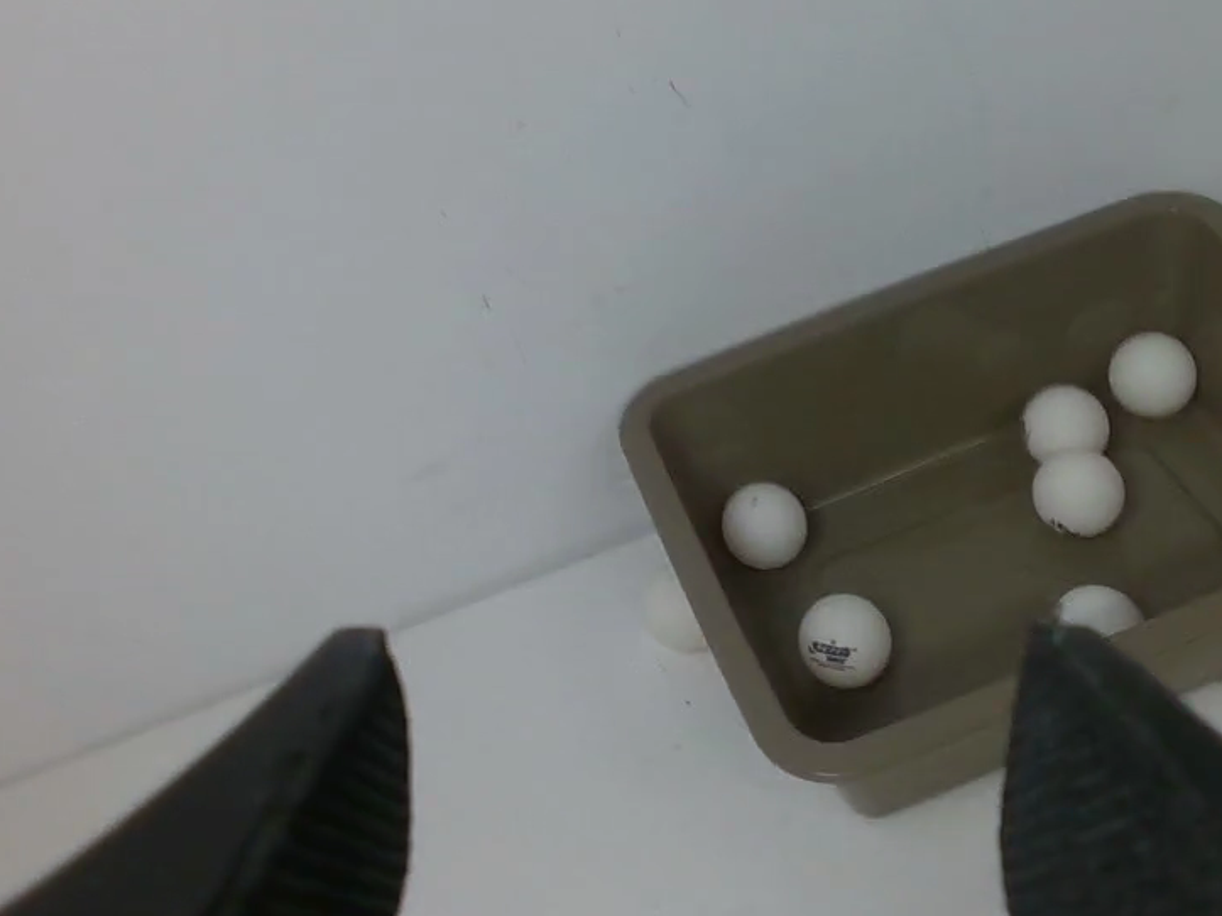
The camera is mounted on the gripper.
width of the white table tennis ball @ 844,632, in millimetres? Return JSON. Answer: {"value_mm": 38}
